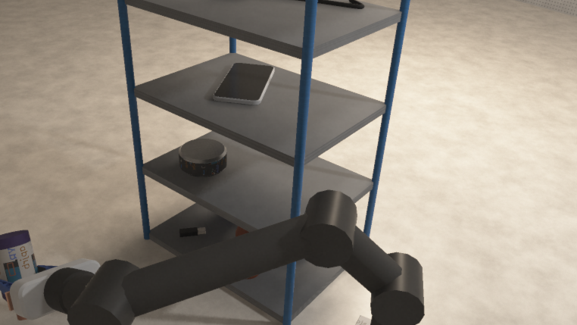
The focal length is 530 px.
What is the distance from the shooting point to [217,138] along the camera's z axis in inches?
41.66

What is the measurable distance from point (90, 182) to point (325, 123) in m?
0.642

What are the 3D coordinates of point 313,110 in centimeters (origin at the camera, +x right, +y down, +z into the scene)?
(3.9, -8.2, 84.1)

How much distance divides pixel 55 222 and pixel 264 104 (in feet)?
1.719

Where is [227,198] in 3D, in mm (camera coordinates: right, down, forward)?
(-101, 60, 882)

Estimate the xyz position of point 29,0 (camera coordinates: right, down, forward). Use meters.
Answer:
(-1.162, -0.728, 2.409)

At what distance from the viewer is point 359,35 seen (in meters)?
0.717

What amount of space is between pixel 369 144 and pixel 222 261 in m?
0.887

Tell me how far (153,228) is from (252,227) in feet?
0.998

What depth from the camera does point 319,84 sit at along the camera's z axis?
93.2 cm

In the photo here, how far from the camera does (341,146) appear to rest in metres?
1.399

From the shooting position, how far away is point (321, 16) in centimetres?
75.3

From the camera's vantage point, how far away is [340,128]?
2.598ft

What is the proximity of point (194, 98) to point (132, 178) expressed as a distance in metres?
0.439

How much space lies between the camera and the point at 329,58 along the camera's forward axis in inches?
77.42

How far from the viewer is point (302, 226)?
24.28 inches

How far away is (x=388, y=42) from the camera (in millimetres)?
2172
